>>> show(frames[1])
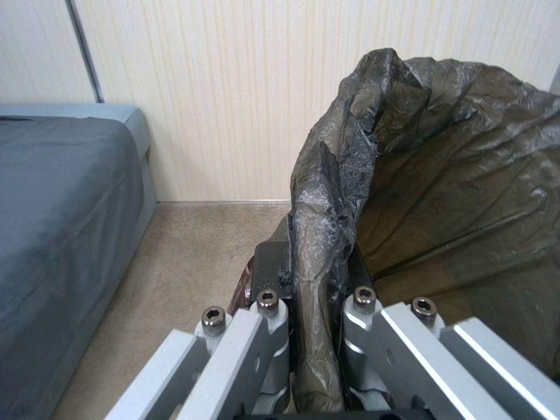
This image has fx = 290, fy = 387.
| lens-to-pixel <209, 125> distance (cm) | 89.2 |
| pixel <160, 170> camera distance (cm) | 96.8 |
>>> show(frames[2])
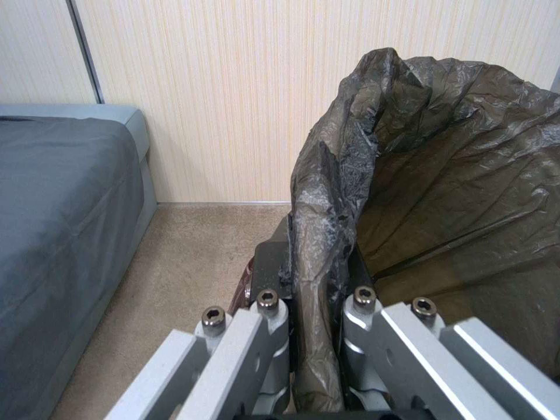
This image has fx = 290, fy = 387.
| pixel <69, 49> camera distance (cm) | 74.0 |
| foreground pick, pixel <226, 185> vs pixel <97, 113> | pixel <97, 113> |
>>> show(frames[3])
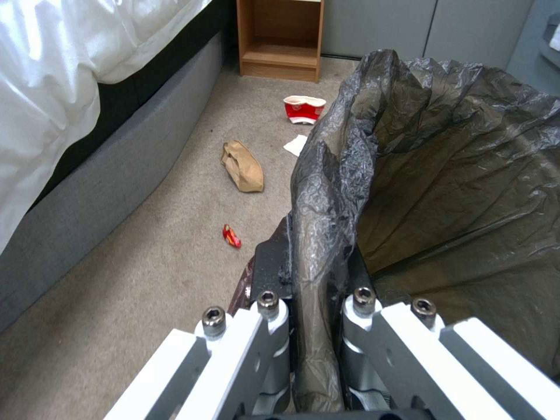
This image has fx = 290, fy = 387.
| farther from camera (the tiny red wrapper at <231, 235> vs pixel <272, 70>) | pixel <272, 70> |
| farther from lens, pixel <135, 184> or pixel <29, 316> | pixel <135, 184> |
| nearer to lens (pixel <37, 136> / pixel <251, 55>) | pixel <37, 136> |
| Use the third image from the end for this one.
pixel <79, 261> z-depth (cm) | 59.1 |
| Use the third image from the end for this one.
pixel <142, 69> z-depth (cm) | 80.4 |
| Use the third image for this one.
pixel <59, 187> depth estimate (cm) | 59.4 |
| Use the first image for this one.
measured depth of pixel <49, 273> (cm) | 51.7 |
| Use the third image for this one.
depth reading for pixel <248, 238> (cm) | 76.1 |
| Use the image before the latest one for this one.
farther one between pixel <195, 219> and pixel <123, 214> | pixel <195, 219> |
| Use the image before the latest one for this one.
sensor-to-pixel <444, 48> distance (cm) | 77.0 |
